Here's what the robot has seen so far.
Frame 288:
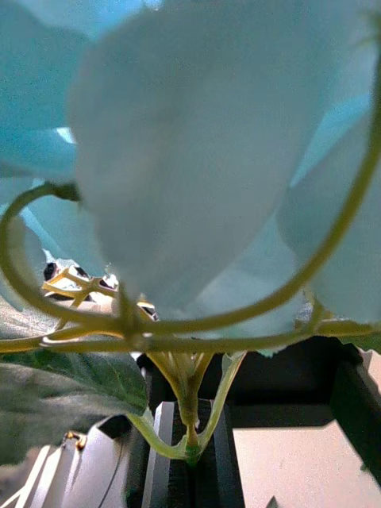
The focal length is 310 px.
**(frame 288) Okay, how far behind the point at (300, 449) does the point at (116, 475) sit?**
Roughly 1.6 m farther from the camera.

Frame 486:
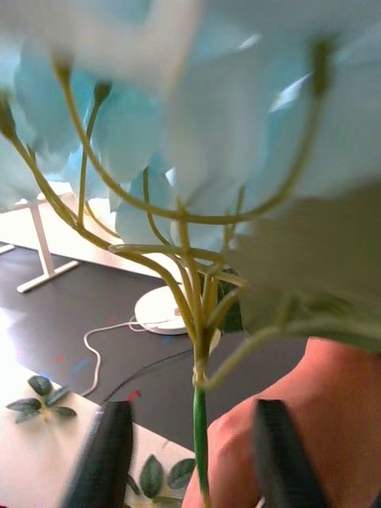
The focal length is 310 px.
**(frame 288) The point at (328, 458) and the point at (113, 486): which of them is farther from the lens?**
The point at (113, 486) is further.

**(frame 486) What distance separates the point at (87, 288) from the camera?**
Roughly 2.5 m.

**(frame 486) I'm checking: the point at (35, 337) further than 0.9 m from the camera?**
Yes

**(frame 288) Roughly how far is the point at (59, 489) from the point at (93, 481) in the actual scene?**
Best guess: 0.5 m.

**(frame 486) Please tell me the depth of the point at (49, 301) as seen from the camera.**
It's 2.4 m away.

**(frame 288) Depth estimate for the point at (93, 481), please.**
Depth: 2.2 m.

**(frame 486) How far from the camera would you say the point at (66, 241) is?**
I'd estimate 3.0 m.

